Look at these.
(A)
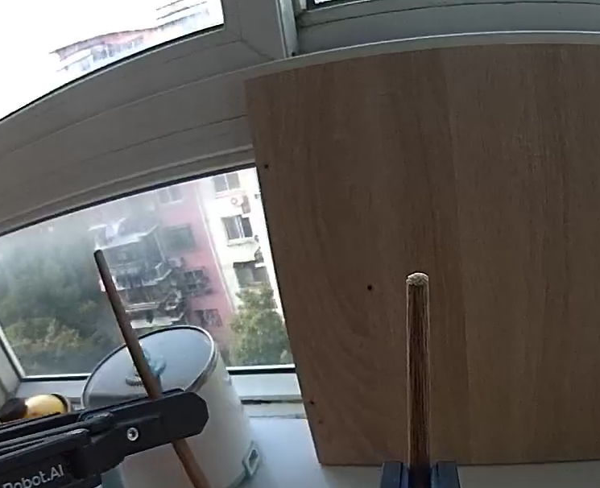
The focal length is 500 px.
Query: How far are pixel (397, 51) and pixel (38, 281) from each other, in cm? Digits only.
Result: 64.6
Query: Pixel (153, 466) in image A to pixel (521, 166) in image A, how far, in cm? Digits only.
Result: 43.9
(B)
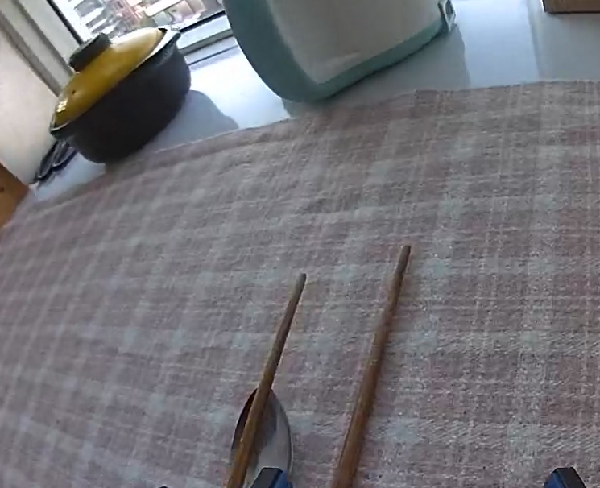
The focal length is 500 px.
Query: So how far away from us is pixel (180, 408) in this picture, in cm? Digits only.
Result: 24.5
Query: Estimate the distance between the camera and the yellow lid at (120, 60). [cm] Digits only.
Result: 45.5
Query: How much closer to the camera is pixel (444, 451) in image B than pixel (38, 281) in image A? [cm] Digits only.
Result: 56.8
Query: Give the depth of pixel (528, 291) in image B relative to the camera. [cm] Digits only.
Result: 19.2
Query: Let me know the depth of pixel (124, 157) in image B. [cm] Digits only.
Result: 50.3
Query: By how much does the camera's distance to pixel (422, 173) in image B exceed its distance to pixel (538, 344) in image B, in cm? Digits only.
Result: 9.2
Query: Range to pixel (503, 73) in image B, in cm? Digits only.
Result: 30.4
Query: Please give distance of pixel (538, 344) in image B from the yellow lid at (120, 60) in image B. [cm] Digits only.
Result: 45.6
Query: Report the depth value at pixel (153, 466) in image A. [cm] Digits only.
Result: 44.7
